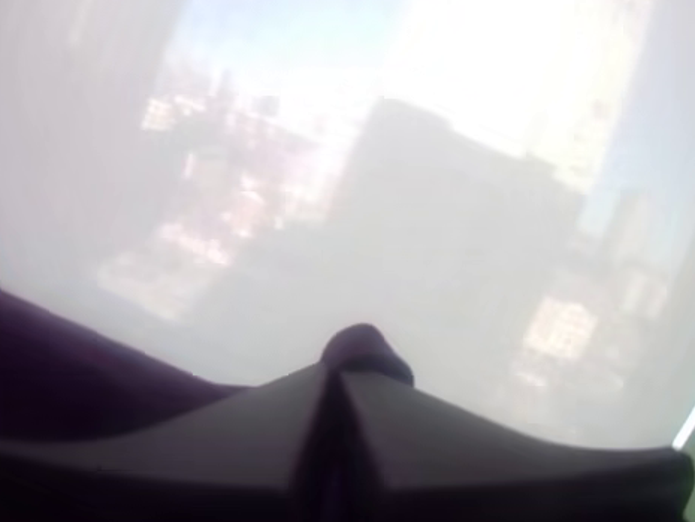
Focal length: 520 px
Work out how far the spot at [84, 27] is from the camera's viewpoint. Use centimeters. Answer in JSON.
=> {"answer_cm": 58.5}
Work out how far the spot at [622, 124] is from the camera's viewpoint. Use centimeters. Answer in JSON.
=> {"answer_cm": 56.7}
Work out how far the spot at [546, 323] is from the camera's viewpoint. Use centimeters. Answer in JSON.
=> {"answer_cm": 63.5}
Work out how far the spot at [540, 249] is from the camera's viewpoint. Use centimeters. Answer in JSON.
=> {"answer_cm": 61.3}
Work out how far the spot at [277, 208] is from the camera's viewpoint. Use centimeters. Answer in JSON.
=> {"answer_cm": 62.5}
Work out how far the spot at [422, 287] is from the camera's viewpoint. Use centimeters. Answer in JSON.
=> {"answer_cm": 63.5}
